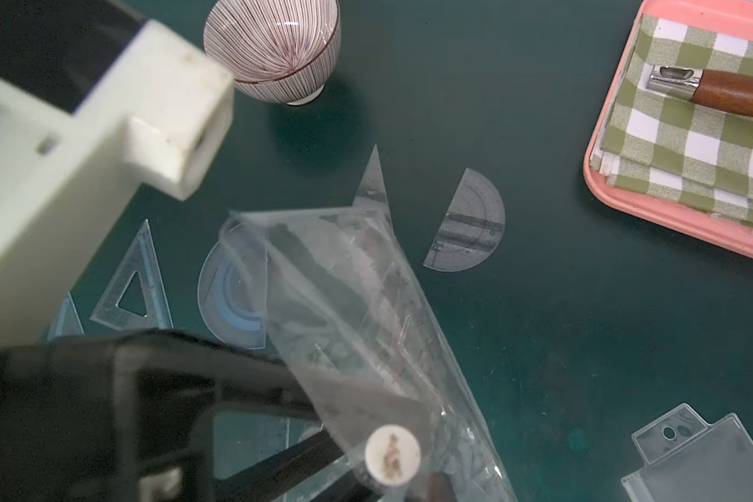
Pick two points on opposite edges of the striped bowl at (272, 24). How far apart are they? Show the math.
Actual span ≈ 11.5 cm
Edge pixels: (216, 3), (335, 62)
Apparent span = √((335 − 216)² + (62 − 3)²) = 133 px
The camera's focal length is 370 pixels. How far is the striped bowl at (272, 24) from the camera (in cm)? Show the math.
Distance = focal length × actual span / apparent span = 370 × 11.5 / 133 = 32.0 cm
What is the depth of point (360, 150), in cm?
32.9
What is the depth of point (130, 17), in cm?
8.0
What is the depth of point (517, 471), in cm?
24.7
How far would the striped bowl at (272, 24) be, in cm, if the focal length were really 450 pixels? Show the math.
Distance = focal length × actual span / apparent span = 450 × 11.5 / 133 = 38.9 cm
